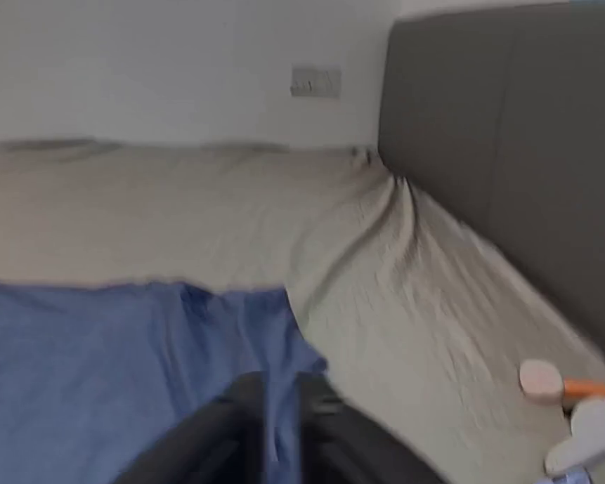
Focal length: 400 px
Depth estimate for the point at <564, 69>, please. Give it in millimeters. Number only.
495

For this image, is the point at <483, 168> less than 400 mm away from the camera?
no

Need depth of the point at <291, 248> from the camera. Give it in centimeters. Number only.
71.0

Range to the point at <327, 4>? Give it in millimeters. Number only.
1216

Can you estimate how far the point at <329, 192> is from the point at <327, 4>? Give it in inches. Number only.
28.6

